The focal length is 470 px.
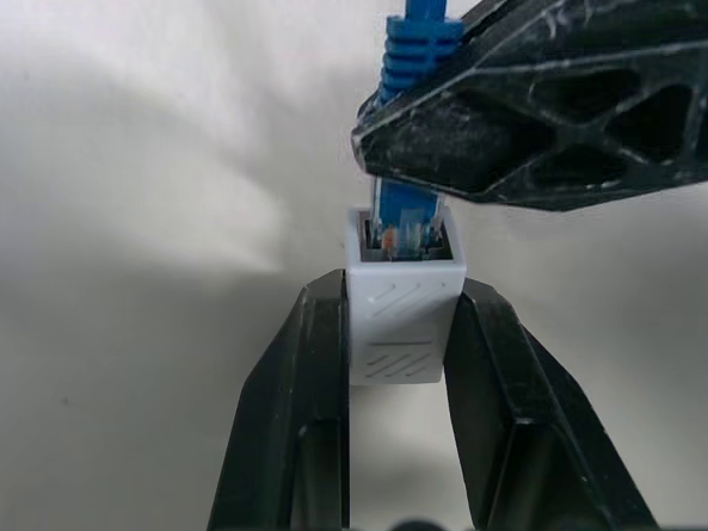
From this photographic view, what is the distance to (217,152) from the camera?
10.5 cm

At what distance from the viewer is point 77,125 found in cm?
9.7

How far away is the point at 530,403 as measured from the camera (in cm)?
6.2

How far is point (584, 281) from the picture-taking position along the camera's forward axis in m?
0.12

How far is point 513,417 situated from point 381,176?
37 millimetres

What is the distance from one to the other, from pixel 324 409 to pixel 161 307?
0.05m

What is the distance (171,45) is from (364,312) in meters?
0.07

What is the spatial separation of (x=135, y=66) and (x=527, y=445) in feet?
0.34

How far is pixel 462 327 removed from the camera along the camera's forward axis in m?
0.08

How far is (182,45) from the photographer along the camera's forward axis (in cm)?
10.4

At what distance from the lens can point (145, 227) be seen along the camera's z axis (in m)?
0.10

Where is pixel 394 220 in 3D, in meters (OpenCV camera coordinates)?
(0.007, -0.008, 0.078)

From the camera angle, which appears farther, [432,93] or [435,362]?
[435,362]

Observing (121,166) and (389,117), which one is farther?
(121,166)

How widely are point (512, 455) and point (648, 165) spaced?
0.04 metres

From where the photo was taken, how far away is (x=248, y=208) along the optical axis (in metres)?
0.10

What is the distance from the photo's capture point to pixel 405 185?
7.4cm

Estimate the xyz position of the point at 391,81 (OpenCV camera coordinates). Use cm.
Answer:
(0.5, -2.6, 6.5)

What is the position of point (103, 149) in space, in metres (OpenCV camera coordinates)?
(-0.053, -0.024, 0.098)

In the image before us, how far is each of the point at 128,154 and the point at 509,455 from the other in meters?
0.09
